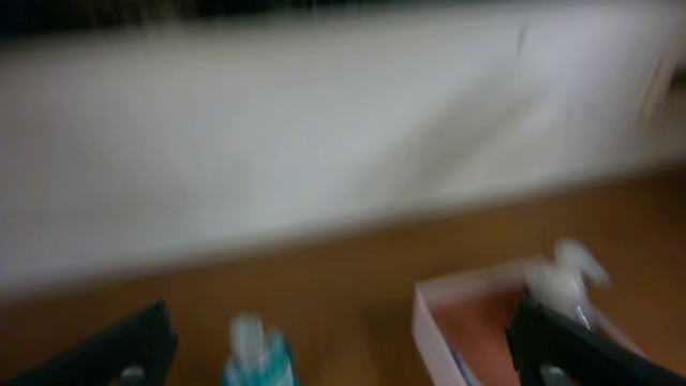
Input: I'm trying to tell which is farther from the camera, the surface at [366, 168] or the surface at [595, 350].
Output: the surface at [366, 168]
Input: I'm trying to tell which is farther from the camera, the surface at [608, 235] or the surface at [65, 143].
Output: the surface at [608, 235]
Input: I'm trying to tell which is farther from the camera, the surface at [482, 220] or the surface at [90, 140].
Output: the surface at [482, 220]
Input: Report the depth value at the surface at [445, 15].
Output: 559 millimetres
